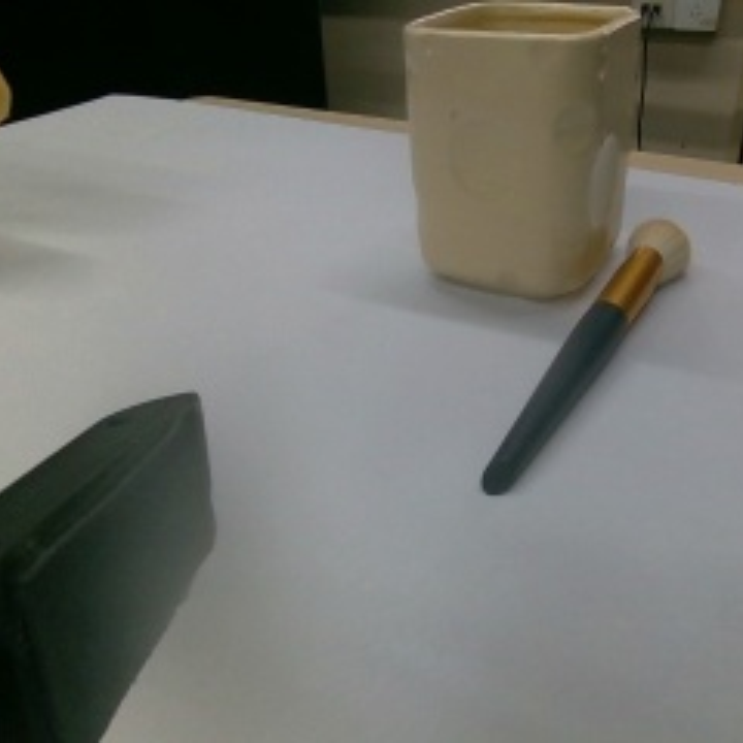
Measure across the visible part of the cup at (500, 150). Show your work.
True size ≈ 9.5 cm
Opposite edges: (413, 150), (630, 150)
Size in pixels = 630 - 413 = 217 px
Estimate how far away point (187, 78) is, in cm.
120.2
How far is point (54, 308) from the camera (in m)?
0.310
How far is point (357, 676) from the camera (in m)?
0.159
